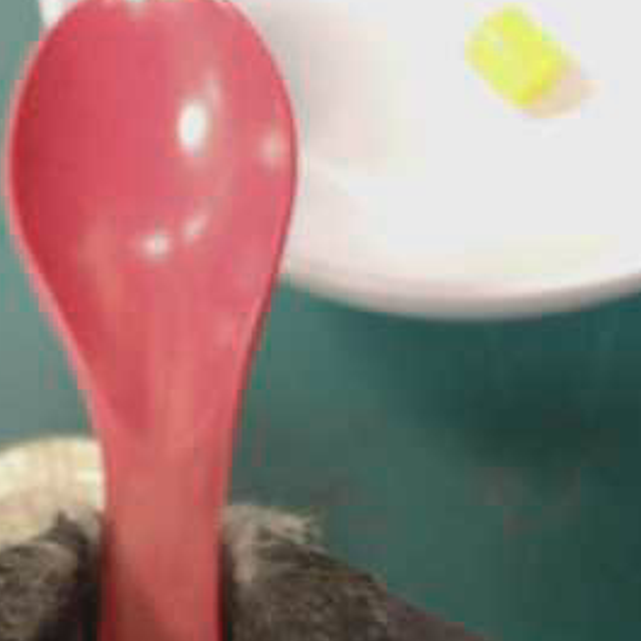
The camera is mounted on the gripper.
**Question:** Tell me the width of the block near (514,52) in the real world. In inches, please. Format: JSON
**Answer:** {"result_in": 0.7}

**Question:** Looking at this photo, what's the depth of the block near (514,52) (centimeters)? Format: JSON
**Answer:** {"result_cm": 30.0}

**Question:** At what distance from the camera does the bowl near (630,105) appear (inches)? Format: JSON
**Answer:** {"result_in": 12.0}

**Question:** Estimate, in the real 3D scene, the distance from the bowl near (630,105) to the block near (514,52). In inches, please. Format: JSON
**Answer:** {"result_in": 1.0}

